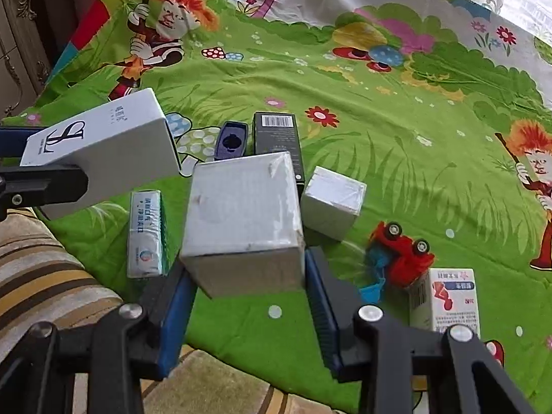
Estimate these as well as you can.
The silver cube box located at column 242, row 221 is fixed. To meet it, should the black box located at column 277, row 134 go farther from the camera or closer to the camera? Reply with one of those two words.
Closer
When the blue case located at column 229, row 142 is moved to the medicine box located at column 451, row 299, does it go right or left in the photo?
Right
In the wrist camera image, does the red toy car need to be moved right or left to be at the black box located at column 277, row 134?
Left
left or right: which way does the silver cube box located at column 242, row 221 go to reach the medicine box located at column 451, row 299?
Right
